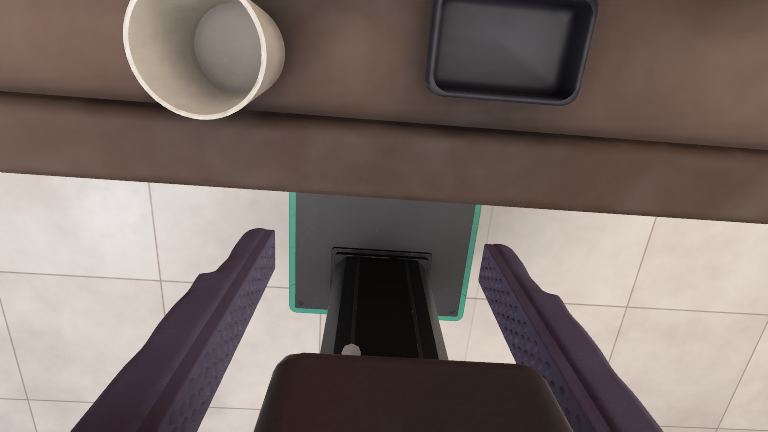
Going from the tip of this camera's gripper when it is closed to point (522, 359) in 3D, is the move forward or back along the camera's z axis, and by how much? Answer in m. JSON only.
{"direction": "back", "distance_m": 0.047}

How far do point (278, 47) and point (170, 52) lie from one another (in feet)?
0.185

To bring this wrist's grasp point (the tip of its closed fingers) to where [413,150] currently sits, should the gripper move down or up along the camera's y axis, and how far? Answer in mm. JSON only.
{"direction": "up", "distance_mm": 57}

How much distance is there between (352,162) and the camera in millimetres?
268

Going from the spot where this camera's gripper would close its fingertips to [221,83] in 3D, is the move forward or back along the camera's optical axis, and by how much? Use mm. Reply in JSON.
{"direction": "forward", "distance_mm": 91}

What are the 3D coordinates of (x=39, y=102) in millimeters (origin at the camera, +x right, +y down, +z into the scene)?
(-206, -68, 254)

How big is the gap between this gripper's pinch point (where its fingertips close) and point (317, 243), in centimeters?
74.3

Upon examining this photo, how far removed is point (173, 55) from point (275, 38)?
0.184 feet

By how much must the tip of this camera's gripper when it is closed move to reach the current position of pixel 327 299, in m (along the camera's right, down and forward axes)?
(-0.124, 0.170, 0.777)

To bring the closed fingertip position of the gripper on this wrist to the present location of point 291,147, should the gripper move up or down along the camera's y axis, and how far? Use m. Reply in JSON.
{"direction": "up", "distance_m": 0.058}

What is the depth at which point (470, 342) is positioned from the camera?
1.290 metres

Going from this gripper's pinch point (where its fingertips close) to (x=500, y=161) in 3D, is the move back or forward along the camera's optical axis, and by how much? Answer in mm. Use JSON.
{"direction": "forward", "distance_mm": 102}

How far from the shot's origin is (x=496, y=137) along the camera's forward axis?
0.268 m

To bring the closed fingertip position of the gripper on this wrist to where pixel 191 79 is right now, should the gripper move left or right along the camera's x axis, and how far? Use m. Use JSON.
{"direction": "left", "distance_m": 0.106}

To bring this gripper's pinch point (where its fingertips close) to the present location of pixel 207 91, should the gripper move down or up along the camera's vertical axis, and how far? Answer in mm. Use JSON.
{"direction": "up", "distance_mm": 87}

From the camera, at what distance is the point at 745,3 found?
10.19 inches

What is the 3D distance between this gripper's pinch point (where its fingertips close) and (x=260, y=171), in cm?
13.3

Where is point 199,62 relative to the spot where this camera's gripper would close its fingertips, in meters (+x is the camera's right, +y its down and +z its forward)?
(-0.109, -0.108, 0.087)

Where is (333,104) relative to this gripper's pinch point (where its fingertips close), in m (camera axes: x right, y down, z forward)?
(-0.031, -0.088, 0.106)

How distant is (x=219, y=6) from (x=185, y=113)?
0.270ft
